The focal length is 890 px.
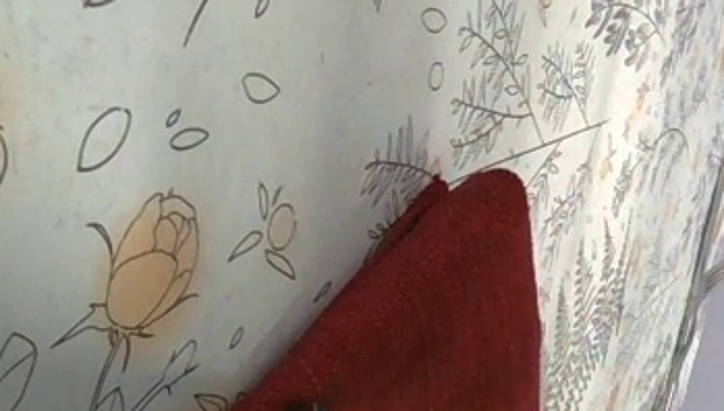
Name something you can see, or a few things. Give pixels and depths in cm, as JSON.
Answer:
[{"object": "napkin", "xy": [444, 362], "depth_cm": 17.6}]

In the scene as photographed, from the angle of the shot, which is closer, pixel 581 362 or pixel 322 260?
pixel 322 260

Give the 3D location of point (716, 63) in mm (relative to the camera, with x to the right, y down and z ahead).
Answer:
(187, -74, 487)

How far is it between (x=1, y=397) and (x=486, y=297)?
0.11m

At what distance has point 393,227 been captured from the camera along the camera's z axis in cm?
17.6

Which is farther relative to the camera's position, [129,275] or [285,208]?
[285,208]

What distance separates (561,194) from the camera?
0.28 m

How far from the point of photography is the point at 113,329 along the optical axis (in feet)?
0.36

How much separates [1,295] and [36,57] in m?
0.03

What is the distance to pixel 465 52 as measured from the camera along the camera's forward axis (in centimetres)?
19.0

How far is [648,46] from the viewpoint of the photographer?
0.34m

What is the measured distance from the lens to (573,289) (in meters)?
0.32

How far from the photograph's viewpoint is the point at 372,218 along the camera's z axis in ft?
0.55

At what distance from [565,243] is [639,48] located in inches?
3.13

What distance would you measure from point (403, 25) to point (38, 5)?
3.26 inches

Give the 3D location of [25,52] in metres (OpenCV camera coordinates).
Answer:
(-0.034, -0.015, 0.092)

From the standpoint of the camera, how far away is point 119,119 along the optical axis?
105mm

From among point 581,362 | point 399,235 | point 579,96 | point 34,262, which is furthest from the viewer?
point 581,362
